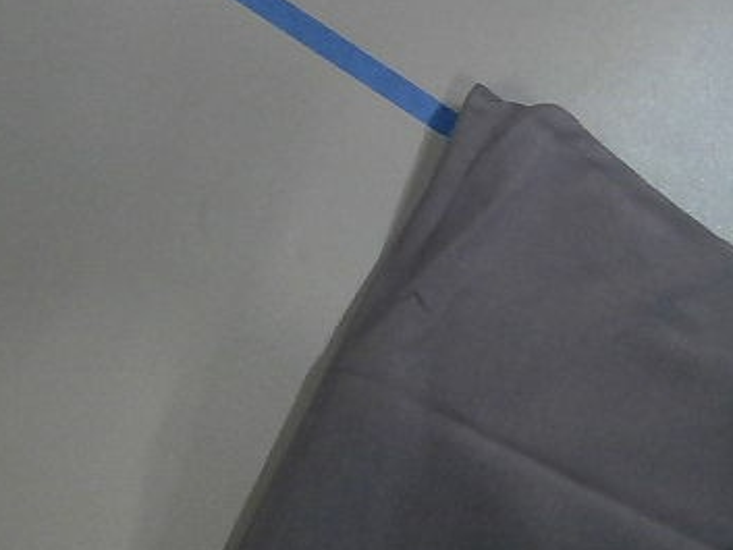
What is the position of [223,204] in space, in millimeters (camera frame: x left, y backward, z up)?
(45, -307, 22)

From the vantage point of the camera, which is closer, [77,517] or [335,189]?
[77,517]

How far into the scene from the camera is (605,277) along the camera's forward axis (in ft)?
1.09

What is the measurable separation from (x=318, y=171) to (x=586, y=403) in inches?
4.65

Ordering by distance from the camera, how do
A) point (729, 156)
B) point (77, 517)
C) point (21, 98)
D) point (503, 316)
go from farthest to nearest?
point (729, 156) > point (503, 316) > point (21, 98) > point (77, 517)

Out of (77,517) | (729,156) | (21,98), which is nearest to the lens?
(77,517)

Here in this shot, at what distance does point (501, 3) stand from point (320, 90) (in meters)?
0.08

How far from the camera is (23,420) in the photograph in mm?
282

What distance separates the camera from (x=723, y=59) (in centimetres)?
36.2

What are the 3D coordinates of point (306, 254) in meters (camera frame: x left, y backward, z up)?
(0.019, -0.310, 0.007)

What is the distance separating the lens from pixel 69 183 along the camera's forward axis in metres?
0.30

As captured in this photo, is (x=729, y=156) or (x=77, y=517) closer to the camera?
(x=77, y=517)

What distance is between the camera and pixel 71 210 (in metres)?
0.30

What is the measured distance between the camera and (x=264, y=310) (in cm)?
30.3

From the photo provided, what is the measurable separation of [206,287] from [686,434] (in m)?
0.17

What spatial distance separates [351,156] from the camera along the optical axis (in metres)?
0.32

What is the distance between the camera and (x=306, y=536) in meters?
0.29

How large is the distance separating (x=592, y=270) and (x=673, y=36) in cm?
10.1

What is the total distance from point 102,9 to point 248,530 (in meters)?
0.17

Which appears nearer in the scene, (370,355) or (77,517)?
(77,517)

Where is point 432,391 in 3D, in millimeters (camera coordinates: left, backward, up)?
(-21, -309, -37)

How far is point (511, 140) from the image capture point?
1.093ft

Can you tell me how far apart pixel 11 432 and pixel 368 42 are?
167 mm
